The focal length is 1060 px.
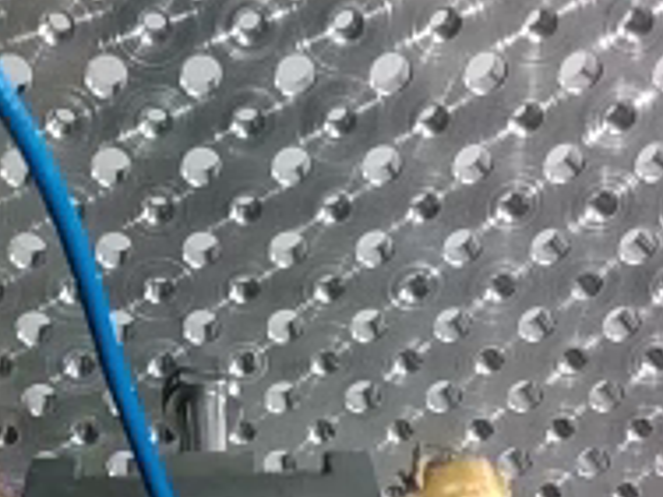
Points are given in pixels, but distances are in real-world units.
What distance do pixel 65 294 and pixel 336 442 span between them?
8.0 centimetres

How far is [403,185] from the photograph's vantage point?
0.246 m

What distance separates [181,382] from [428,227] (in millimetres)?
69

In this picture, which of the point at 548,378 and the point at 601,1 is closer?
the point at 601,1

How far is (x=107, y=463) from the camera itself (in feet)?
0.862

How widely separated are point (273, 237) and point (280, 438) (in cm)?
5.6

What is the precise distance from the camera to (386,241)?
0.824ft

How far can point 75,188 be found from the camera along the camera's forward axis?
0.771 ft

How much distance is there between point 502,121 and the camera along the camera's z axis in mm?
244

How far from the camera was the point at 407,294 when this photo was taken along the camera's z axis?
25.8 cm

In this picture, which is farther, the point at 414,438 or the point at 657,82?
the point at 414,438

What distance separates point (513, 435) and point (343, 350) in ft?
0.169

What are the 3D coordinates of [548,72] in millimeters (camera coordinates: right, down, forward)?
(46, -37, 241)

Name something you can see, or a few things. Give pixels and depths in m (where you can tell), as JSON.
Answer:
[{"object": "short pin", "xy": [206, 410], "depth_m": 0.252}, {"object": "thin blue cable", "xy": [54, 185]}]

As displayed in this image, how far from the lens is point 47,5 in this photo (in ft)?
0.715

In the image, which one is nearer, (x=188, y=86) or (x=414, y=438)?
(x=188, y=86)

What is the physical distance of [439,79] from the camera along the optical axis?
238 millimetres

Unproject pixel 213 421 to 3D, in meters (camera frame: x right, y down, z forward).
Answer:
(-0.028, 0.041, 0.251)
